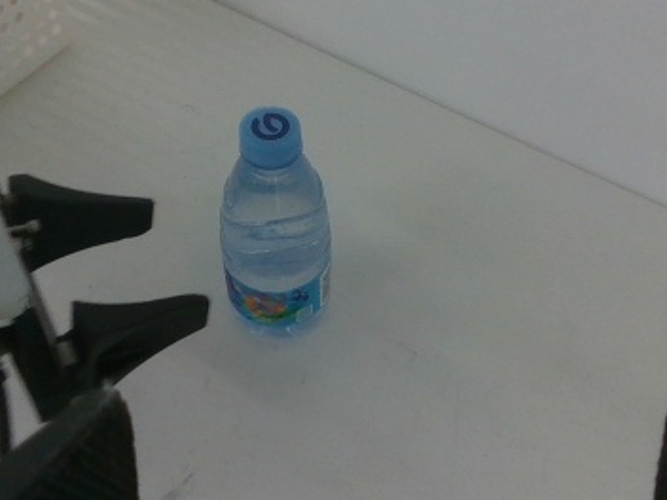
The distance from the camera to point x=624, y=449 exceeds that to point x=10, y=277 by 16.5 centimeters.
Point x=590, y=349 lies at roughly 55.9 centimeters from the camera.
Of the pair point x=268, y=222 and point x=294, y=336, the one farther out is point x=294, y=336.
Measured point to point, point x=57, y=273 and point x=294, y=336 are 16.6 centimeters apart.
